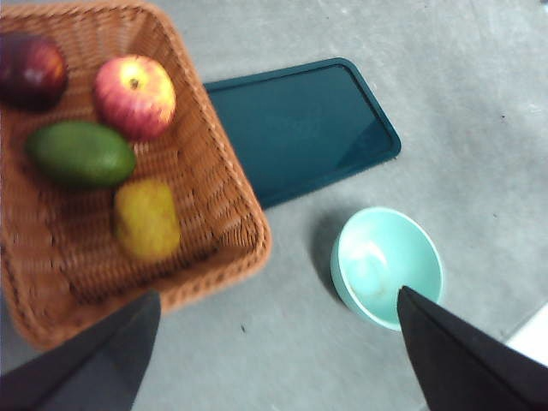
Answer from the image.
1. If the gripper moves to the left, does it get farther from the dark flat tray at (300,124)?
yes
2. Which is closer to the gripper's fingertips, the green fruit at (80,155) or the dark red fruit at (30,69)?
green fruit
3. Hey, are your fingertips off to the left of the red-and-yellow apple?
no
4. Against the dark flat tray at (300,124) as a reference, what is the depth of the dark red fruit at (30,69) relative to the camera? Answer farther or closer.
closer
